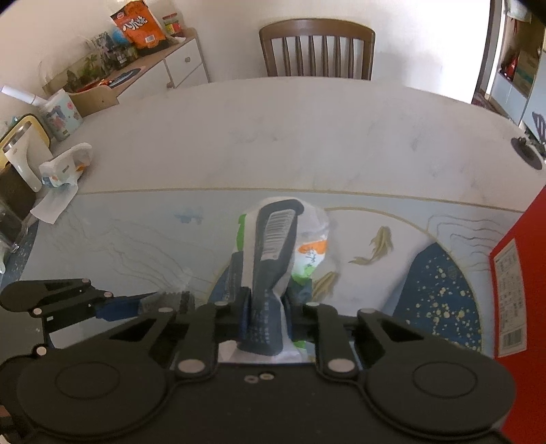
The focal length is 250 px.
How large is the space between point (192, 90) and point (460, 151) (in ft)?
1.642

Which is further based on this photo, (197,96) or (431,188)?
(197,96)

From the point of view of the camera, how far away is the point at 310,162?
283 mm

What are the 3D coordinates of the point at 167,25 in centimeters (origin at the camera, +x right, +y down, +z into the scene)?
(-40.5, -84.7, 71.8)

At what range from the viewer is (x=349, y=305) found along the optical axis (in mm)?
190

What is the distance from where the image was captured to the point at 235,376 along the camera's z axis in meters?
0.054

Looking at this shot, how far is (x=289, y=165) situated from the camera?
0.284 m

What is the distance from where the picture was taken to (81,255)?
25.9 centimetres

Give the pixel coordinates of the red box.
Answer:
(512, 290)

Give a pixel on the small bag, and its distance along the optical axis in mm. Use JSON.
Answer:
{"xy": [174, 299], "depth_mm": 206}

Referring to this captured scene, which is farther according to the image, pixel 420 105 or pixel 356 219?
pixel 420 105

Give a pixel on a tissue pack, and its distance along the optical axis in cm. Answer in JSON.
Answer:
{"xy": [65, 164], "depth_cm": 29.6}

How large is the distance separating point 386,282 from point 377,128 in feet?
0.729

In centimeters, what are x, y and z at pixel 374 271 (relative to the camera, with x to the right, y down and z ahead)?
(9.1, 3.2, 20.2)

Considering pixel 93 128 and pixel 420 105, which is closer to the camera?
pixel 420 105

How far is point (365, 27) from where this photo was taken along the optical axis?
0.659 metres

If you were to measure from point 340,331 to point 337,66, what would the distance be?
110.9cm

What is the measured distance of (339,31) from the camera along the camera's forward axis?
2.348 feet

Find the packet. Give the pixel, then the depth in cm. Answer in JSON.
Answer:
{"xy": [273, 260], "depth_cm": 11.5}

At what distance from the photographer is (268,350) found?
106 mm

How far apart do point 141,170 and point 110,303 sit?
0.750 ft
